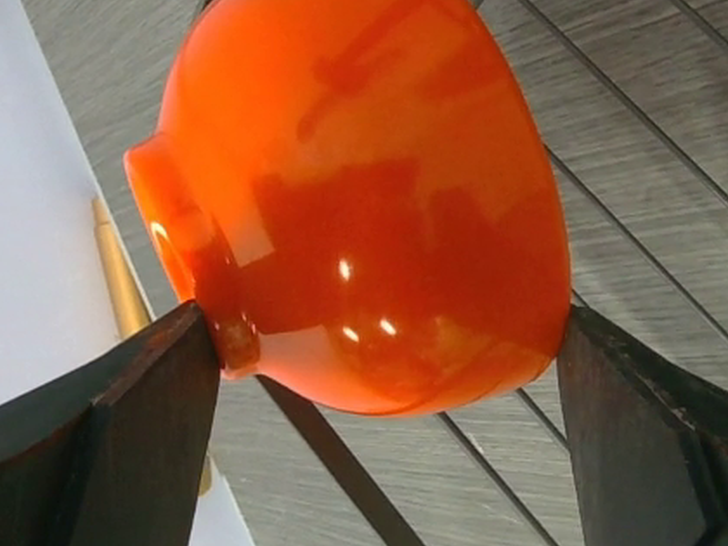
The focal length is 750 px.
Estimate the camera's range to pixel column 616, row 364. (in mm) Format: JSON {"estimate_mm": 106}
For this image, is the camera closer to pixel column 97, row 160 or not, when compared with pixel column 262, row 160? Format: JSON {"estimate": false}
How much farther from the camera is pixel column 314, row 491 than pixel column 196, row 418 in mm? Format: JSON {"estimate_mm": 328}
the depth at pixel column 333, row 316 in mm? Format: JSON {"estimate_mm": 121}
